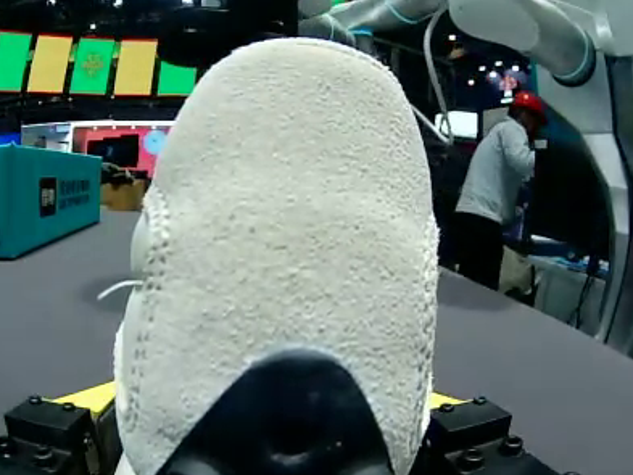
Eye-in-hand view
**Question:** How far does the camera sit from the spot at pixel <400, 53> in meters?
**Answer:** 2.55 metres.

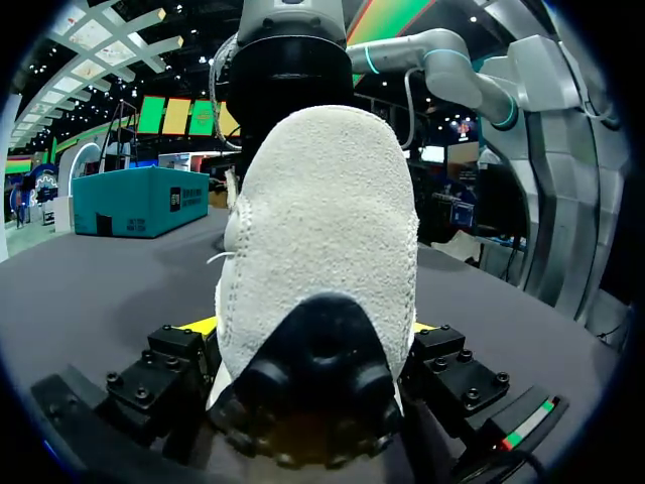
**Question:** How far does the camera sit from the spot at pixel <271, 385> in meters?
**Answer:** 0.05 metres.

